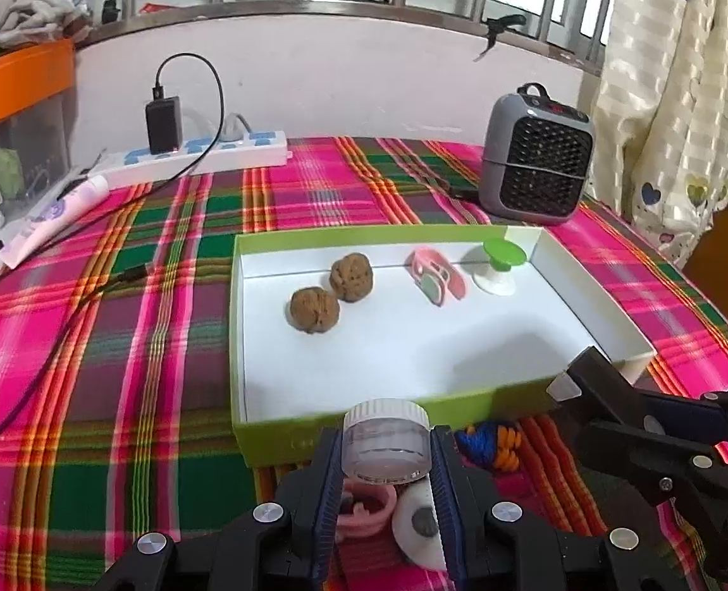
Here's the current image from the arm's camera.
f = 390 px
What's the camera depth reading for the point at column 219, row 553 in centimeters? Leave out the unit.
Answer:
5.9
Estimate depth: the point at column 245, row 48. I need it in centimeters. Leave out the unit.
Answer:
47.4
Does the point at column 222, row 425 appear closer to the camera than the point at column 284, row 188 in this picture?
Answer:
Yes.
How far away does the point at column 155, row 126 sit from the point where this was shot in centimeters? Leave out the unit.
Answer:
38.1
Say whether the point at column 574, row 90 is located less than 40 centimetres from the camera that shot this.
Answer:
No.
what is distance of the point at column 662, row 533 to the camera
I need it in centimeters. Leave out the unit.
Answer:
13.0
